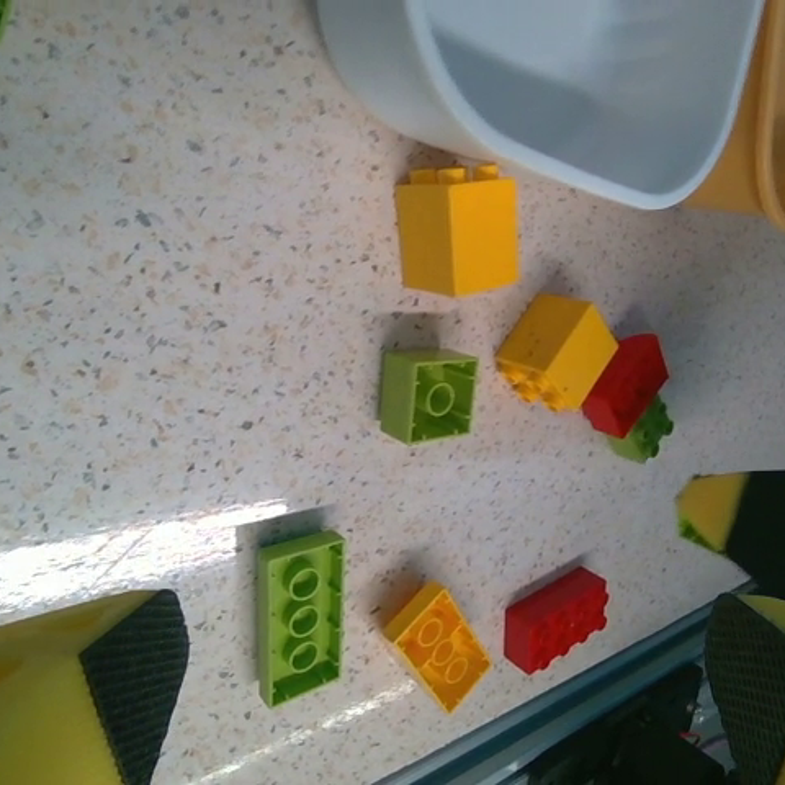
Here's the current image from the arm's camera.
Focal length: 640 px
(1) Which is the farther of the red brick at pixel (555, 619) and the orange brick at pixel (437, 646) from the gripper's fingertips? Format: JSON
Solution: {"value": "red brick"}
(2) Is the long green brick at pixel (301, 615) positioned on the right or on the left of the red brick at pixel (555, 619), as seen in the image? Format: JSON
Solution: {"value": "left"}
(3) Determine whether a 8 cm forward translation of the gripper moves the fingertips beyond the point level with the long green brick at pixel (301, 615). Format: JSON
Solution: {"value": false}
